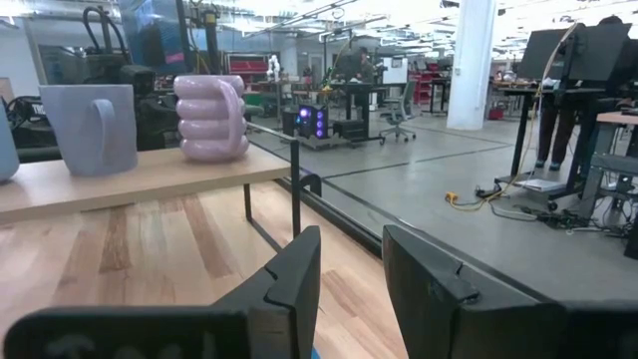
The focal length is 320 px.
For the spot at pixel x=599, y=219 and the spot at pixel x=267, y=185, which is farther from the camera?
spot at pixel x=599, y=219
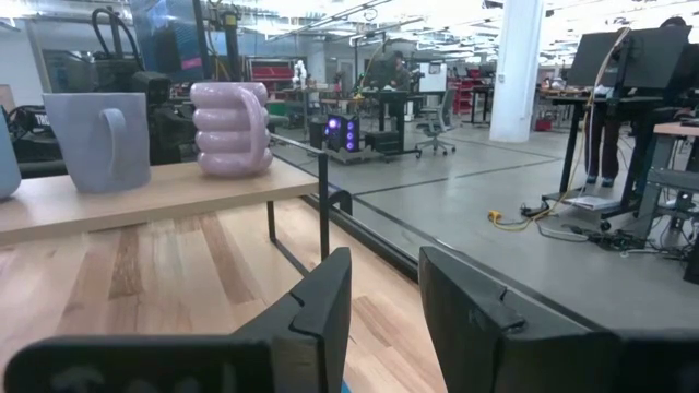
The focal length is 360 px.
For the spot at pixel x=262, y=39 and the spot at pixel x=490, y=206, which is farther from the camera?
spot at pixel x=262, y=39
